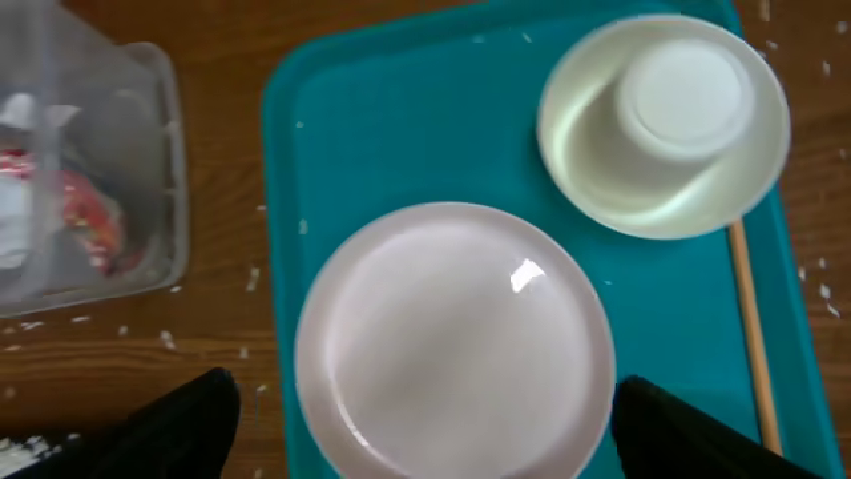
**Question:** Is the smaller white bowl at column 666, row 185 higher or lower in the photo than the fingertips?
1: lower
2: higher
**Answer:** 2

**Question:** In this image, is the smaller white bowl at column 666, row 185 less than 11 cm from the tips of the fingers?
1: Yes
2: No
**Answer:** 2

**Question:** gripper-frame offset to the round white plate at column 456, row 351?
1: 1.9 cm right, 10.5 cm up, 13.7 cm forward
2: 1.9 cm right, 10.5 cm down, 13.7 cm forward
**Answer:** 2

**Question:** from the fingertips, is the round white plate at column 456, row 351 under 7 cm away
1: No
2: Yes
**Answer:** 1

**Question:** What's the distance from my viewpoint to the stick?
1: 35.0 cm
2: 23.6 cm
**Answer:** 2

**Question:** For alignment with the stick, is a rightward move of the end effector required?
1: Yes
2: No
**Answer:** 1

